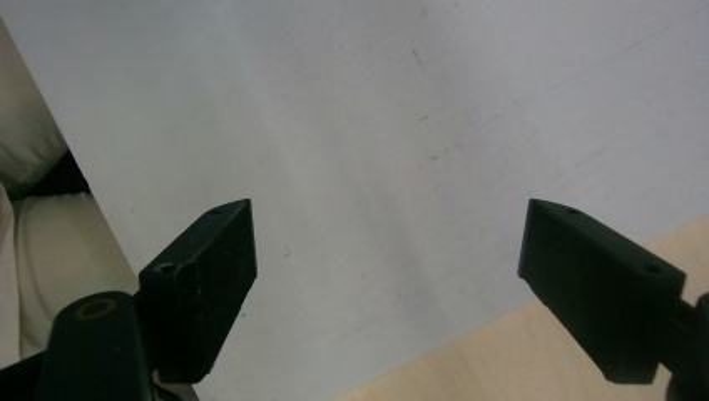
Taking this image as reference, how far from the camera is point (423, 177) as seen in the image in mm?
242

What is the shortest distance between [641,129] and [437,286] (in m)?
0.172

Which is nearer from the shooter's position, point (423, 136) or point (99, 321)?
point (99, 321)

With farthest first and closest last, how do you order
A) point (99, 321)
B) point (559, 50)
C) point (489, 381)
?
point (489, 381) > point (559, 50) > point (99, 321)

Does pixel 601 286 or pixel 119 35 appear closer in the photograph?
pixel 601 286

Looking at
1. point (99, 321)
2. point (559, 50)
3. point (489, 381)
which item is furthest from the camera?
point (489, 381)

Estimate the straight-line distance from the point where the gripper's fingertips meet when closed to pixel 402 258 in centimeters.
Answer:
13.7

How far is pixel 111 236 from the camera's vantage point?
0.366 metres

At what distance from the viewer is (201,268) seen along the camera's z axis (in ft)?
0.231

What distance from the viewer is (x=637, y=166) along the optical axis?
24.1cm

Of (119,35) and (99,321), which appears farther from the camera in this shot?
(119,35)

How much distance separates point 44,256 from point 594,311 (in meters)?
0.459

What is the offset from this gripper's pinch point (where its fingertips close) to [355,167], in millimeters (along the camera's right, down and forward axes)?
(-8, -28, 130)

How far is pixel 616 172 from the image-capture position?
241 millimetres

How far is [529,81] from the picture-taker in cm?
24.0

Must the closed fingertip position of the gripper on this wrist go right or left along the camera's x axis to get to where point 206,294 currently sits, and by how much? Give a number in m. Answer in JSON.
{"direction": "left", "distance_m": 0.038}

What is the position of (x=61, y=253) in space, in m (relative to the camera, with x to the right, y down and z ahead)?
(-0.294, 0.053, 0.362)

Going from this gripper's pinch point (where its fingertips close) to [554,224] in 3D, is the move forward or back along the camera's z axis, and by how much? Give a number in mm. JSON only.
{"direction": "back", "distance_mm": 26}

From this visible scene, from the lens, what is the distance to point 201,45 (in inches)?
9.53

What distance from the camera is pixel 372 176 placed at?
0.243 m

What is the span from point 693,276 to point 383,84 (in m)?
0.250

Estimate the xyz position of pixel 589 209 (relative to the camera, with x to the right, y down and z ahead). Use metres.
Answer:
(0.158, 0.006, 0.242)

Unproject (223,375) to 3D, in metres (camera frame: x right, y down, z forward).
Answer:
(-0.089, 0.119, 0.246)

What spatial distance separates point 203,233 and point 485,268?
8.19 inches

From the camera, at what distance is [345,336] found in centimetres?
24.5

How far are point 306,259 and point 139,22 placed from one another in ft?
0.641

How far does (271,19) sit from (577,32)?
0.668 feet
